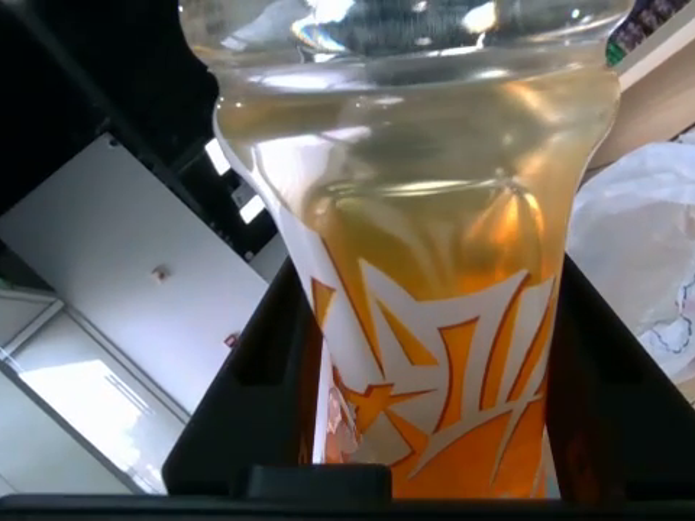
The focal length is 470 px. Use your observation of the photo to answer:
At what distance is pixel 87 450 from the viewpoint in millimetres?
2956

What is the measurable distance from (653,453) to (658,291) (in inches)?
20.07

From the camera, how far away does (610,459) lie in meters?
0.064

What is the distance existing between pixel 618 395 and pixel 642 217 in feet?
1.797

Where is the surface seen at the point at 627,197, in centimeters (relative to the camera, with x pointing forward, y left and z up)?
(51.5, -32.3, 7.3)

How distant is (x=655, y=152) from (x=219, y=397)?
56.8cm

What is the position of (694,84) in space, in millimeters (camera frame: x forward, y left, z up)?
(620, -490, 249)

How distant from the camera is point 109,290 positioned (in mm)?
4166

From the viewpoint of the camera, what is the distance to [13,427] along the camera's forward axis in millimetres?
2878

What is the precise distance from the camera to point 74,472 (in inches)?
113.89

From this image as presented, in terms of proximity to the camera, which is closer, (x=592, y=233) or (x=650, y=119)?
(x=592, y=233)

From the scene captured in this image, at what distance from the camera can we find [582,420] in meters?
0.075

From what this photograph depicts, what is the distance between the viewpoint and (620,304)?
52.5cm

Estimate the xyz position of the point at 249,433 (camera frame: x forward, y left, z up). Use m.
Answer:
(0.073, 0.015, -0.026)

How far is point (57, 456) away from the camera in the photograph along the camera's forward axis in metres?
2.897

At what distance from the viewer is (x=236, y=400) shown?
7.8 centimetres

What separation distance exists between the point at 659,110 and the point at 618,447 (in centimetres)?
81.8
